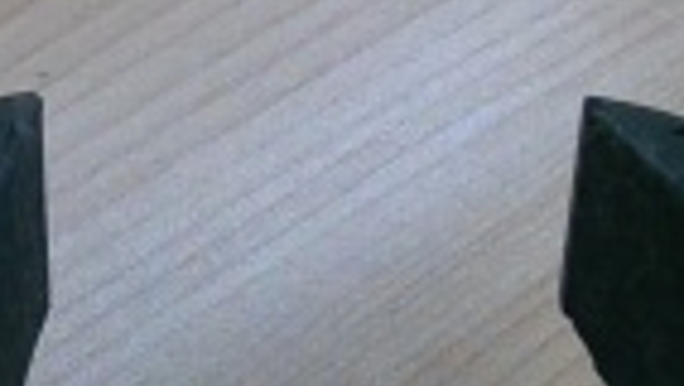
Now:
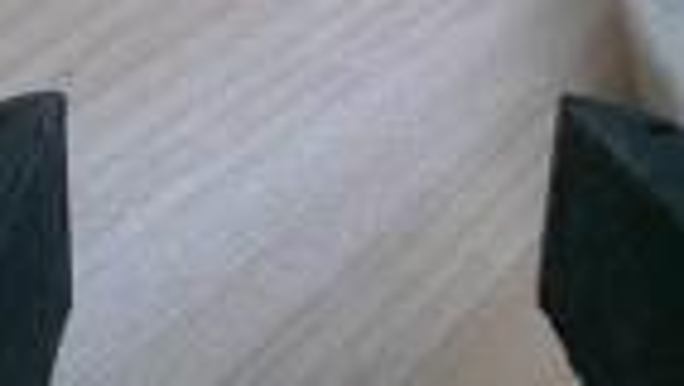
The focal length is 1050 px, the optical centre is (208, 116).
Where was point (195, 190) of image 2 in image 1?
[514, 109]
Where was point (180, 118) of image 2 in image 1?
[497, 44]
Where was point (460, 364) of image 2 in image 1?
out of view
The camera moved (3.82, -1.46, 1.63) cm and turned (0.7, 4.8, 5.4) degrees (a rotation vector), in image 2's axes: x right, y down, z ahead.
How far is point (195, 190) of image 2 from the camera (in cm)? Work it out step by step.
In image 1: (514, 109)
Lens distortion: small
Without the rotation = (514, 109) rotated by (-0.7, -4.8, -5.4) degrees = (419, 98)
Shift in x = 419 - 195 = 224 px
Pixels from centre = 419 - 208 = 211 px
Depth = (focal length * move right - pixels from centre * move ahead) / shift = (1050 * 3.82 - 211 * 1.63) / 224 = (4011 - 343.93) / 224 = 3667.07 / 224 = 16.4 cm
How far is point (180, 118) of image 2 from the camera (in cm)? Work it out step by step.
In image 1: (497, 44)
Lens distortion: small
Without the rotation = (497, 44) rotated by (-0.7, -4.8, -5.4) degrees = (397, 36)
Shift in x = 397 - 180 = 217 px
Pixels from centre = 397 - 208 = 189 px
Depth = (focal length * move right - pixels from centre * move ahead) / shift = (1050 * 3.82 - 189 * 1.63) / 217 = (4011 - 308.07) / 217 = 3702.93 / 217 = 17.1 cm
